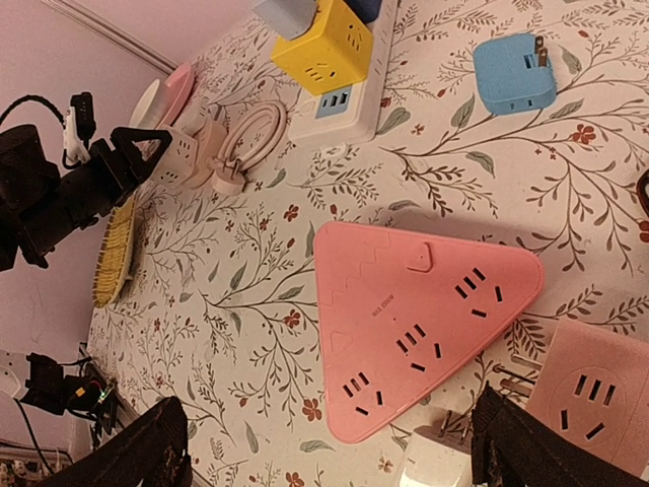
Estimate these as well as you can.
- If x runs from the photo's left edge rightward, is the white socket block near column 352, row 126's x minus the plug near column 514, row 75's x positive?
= no
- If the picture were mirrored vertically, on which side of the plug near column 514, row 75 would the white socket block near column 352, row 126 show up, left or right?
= left
